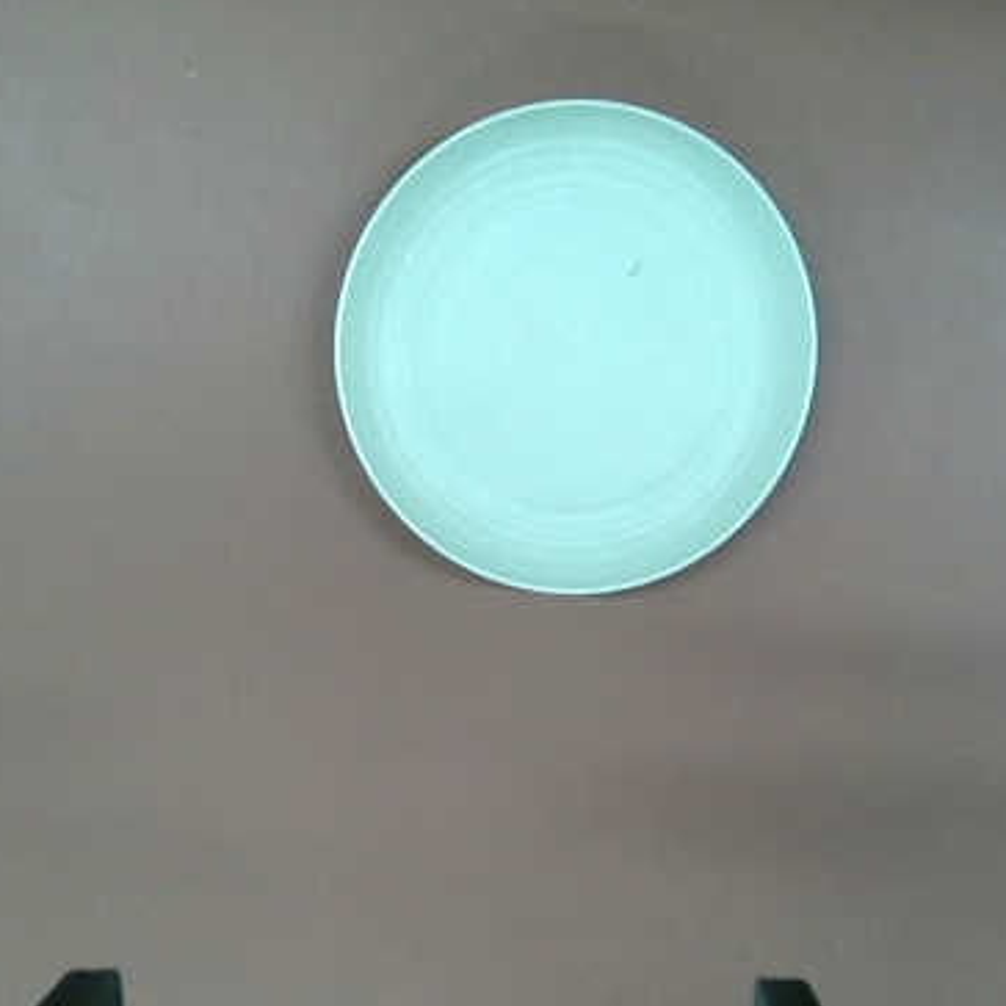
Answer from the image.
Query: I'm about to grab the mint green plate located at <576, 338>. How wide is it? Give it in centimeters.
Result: 22.6 centimeters.
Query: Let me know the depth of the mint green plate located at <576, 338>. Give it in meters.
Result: 0.516 meters.
